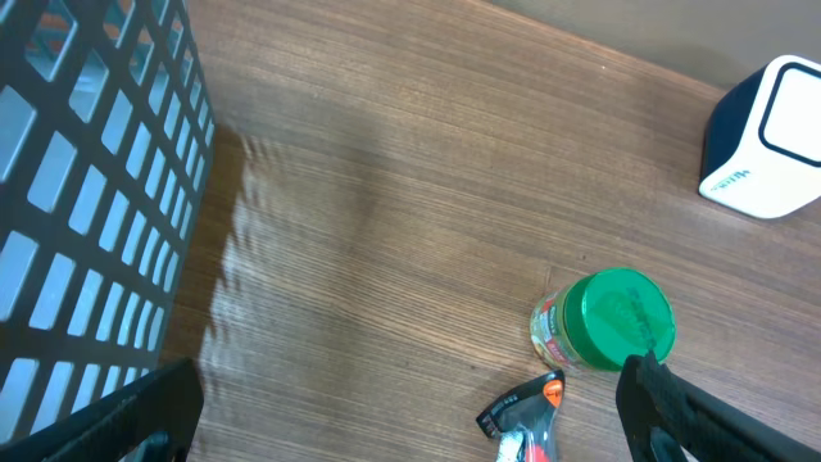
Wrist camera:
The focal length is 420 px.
> how much to move the arm left or right and up or down so it lines up with the blue-grey basket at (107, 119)
(1) 12.3 cm right, 3.9 cm up
(2) 12.3 cm left, 3.9 cm up
(3) 12.3 cm right, 3.9 cm down
(4) 12.3 cm left, 3.9 cm down
(2) 12.3 cm left, 3.9 cm up
> How far is it, along the gripper's heading, from the fingertips to the blue-grey basket?
(1) 18.4 cm
(2) 10.0 cm
(3) 5.4 cm
(2) 10.0 cm
